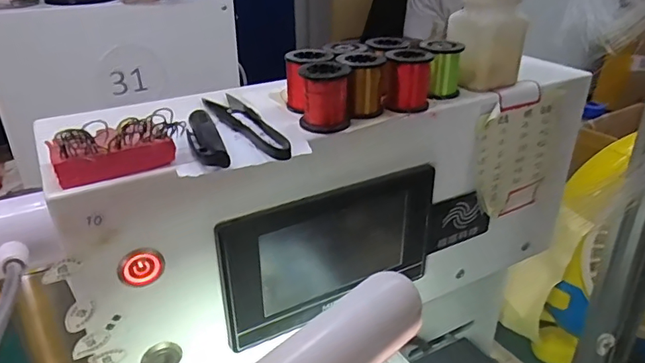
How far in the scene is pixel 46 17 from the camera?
2.189 ft

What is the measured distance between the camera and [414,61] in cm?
28.0

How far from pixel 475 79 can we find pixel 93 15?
0.576 m

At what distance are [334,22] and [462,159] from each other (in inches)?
82.05

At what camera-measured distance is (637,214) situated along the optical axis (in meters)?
0.303

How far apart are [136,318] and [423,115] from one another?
7.44 inches

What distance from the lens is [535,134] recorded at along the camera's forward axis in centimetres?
34.0

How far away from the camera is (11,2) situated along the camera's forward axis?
656mm

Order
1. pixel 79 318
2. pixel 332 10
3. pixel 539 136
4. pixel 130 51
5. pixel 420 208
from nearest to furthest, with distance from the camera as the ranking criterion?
pixel 79 318 → pixel 420 208 → pixel 539 136 → pixel 130 51 → pixel 332 10

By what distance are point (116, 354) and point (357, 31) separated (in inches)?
84.91

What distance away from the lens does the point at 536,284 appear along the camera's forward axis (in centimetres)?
50.2

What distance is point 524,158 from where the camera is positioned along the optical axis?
0.343 m

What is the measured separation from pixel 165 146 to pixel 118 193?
29mm

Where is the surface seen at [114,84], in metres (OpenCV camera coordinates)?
(-0.306, -0.143, 0.737)

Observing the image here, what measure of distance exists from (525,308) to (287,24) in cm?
205.9

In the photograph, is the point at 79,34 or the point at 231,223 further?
the point at 79,34

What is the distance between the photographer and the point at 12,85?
26.70 inches

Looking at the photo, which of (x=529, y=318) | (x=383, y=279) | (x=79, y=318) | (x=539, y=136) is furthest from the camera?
(x=529, y=318)

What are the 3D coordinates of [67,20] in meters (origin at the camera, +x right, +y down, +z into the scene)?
(-0.345, -0.218, 0.678)

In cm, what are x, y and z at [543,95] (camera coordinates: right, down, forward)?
(14.6, -5.7, 33.1)

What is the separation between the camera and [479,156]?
0.321 m

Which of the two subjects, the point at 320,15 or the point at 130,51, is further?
the point at 320,15

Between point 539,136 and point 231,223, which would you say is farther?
point 539,136
